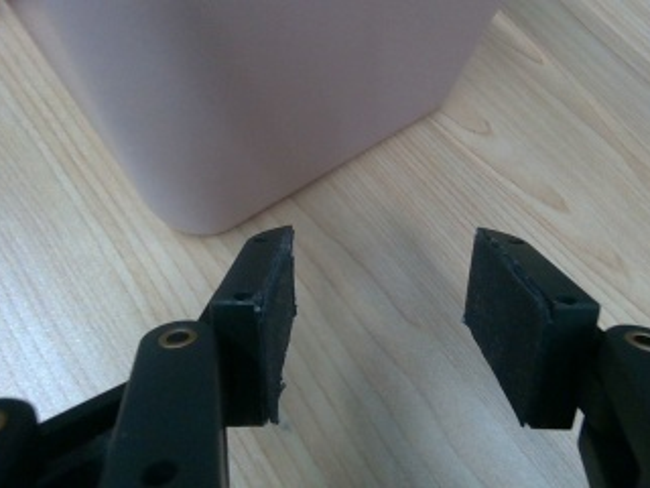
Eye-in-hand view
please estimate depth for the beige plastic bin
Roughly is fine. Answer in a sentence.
The camera sees the beige plastic bin at a depth of 11 cm.
